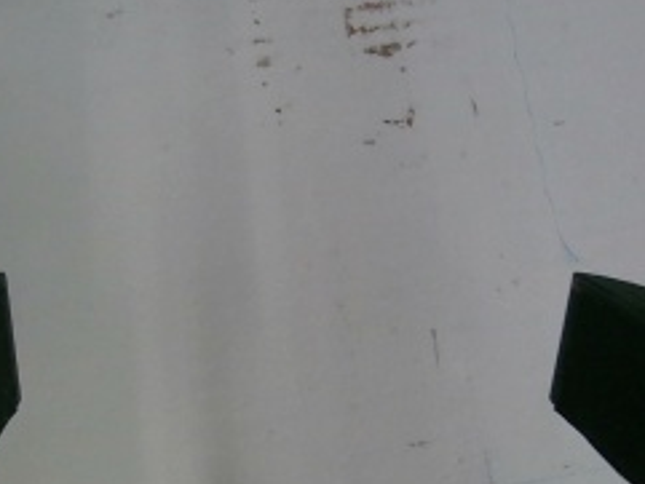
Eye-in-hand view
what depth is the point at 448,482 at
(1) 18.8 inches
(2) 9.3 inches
2

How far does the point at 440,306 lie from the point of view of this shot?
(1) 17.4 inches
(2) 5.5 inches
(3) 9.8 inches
3

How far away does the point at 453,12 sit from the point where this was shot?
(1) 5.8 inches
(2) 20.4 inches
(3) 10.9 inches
3

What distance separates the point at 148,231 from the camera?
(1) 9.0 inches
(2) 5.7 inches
1

